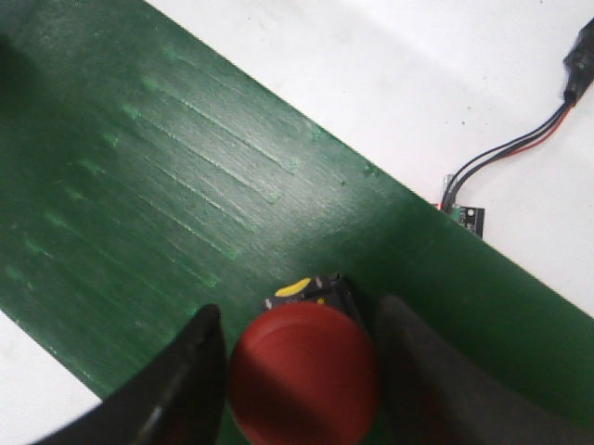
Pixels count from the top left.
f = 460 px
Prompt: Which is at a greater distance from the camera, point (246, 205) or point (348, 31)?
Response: Point (348, 31).

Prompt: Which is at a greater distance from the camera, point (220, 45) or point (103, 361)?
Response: Point (220, 45).

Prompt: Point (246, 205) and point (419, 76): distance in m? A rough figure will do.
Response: 0.13 metres.

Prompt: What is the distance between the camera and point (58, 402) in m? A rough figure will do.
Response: 0.27 metres.

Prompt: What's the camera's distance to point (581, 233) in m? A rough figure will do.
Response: 0.24 metres.

